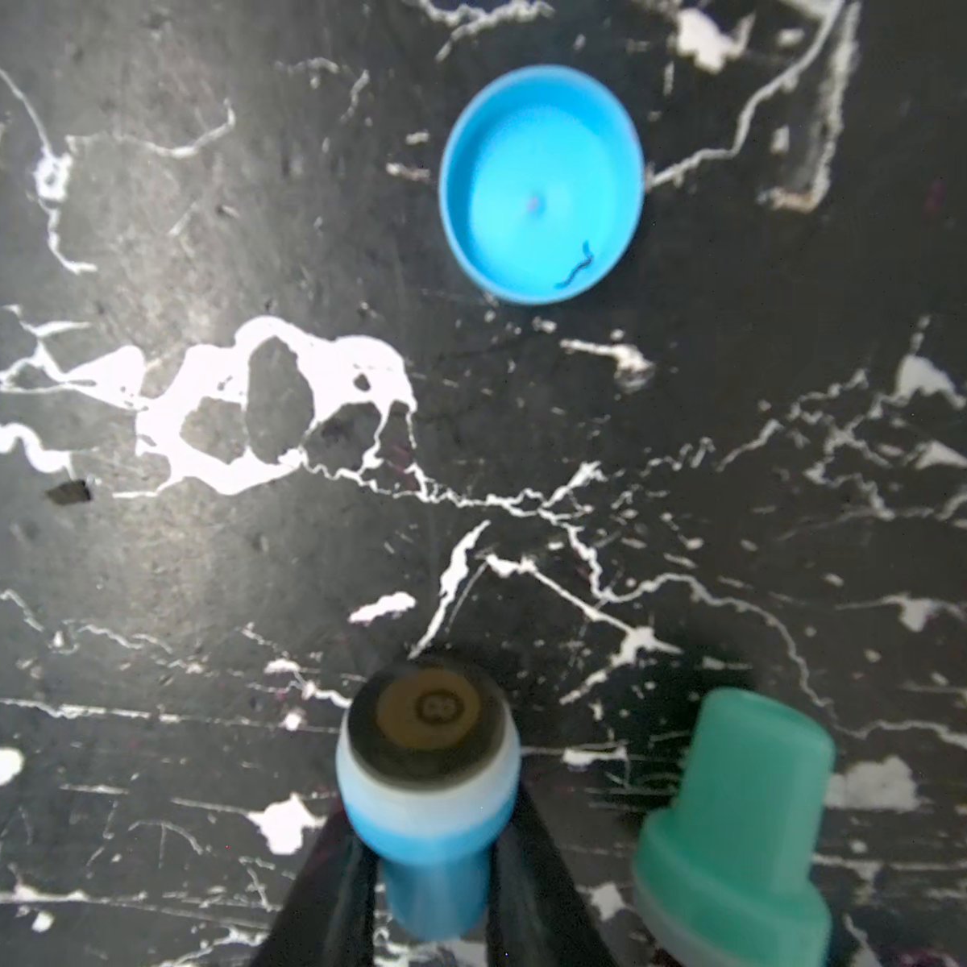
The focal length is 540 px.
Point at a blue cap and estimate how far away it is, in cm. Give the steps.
Location: (541, 184)
Edge pixels: (439, 185), (645, 185)
Apparent size = 645 - 439 = 206 px
Physical size: about 2.7 cm
Distance = focal length * physical size / apparent size = 540 * 2.7 / 206 = 7.1 cm
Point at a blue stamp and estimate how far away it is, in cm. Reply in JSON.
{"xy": [428, 778], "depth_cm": 7.0}
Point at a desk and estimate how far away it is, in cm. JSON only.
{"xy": [18, 587], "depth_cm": 9.0}
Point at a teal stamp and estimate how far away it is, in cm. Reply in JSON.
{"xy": [739, 821], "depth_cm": 7.8}
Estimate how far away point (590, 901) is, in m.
0.101
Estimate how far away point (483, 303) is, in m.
0.081
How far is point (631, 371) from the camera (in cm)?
8.3
